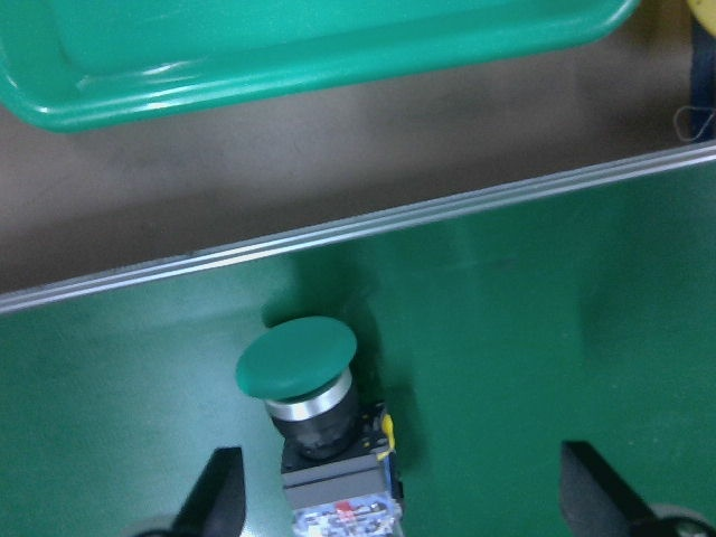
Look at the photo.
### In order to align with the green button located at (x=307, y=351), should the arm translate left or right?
Left.

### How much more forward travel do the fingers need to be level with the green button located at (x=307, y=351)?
Approximately 0.9 centimetres.

